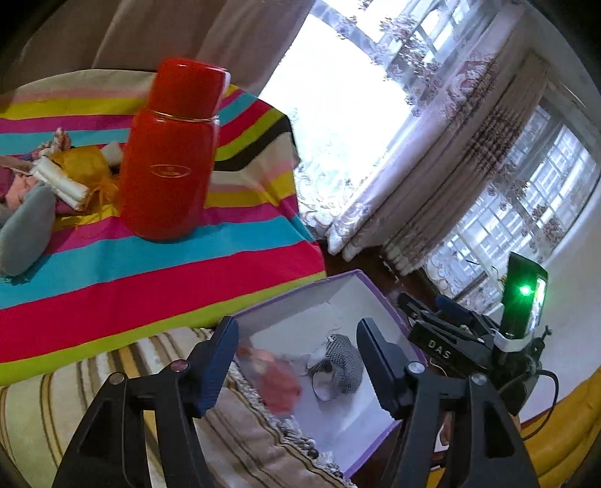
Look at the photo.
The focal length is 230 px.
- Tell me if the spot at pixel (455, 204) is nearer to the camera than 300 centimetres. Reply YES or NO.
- YES
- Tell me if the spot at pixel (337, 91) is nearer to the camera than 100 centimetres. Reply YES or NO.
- YES
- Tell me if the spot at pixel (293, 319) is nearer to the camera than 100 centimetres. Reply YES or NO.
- YES
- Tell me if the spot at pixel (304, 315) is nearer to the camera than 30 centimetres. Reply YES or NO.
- NO
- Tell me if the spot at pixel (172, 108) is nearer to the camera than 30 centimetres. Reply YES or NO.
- YES
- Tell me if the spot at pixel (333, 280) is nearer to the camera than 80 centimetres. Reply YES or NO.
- YES
